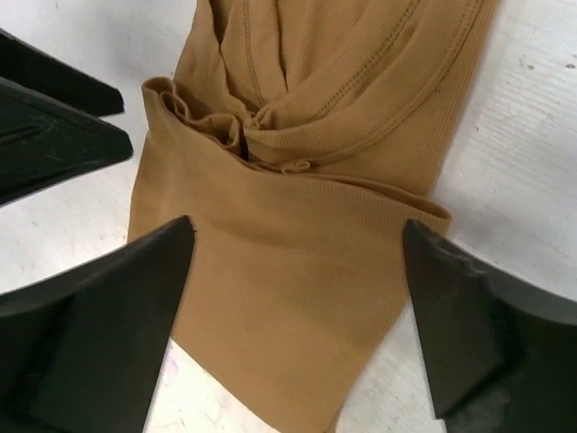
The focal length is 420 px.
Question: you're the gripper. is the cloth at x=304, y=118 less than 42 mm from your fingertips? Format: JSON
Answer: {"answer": false}

